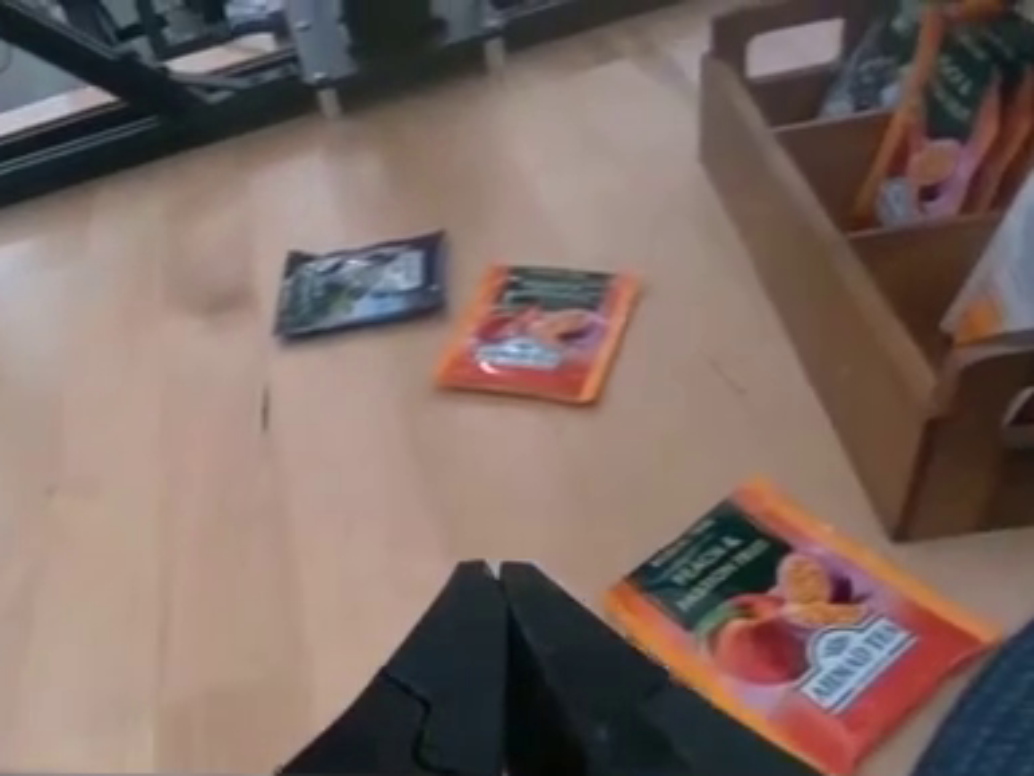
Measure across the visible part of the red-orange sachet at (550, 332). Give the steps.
True size ≈ 6.3 cm
Endpoints: (461, 322), (619, 341)
Size in pixels = √((619 - 461)² + (341 - 322)²) = 159 px
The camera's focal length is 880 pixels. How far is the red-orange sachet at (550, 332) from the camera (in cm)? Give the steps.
Distance = focal length × true size / size in pixels = 880 × 6.3 / 159 = 34.9 cm
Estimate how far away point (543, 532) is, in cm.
27.2
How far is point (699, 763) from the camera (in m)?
0.063
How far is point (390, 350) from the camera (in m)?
0.356
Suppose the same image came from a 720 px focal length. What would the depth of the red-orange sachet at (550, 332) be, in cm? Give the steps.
Distance = focal length × true size / size in pixels = 720 × 6.3 / 159 = 28.5 cm
